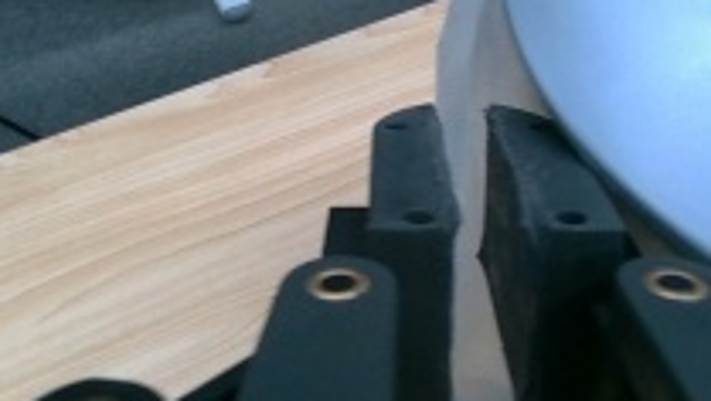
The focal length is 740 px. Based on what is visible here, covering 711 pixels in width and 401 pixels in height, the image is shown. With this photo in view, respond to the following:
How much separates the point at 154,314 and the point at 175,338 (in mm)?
18

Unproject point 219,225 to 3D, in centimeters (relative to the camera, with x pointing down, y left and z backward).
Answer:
(1.3, 7.1, -39.4)

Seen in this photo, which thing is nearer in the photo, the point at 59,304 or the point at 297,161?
the point at 59,304

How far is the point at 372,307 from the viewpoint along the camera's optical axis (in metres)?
0.068

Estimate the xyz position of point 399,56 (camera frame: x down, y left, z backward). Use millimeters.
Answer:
(-94, -29, -474)

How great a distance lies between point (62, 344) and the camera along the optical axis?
35.6 cm

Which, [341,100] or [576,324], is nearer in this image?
[576,324]

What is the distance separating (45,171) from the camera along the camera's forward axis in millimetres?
430

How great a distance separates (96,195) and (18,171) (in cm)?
5.5

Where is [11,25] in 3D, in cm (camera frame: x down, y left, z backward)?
(-38.6, 75.3, -162.0)

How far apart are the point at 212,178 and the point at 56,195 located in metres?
0.087

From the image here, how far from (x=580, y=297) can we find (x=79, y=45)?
1632mm

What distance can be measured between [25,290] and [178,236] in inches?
3.04

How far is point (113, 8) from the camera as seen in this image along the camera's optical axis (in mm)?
1641

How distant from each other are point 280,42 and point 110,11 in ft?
1.358

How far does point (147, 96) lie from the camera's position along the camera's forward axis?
143.6 centimetres

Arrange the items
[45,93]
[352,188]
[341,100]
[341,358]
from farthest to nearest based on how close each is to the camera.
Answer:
1. [45,93]
2. [341,100]
3. [352,188]
4. [341,358]

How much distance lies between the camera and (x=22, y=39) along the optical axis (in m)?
1.588

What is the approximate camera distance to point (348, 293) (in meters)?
0.070

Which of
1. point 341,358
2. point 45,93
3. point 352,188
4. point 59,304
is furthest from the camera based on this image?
point 45,93

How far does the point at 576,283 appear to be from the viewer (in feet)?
0.258

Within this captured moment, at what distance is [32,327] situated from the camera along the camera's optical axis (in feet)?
1.195

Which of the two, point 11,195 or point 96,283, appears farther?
point 11,195
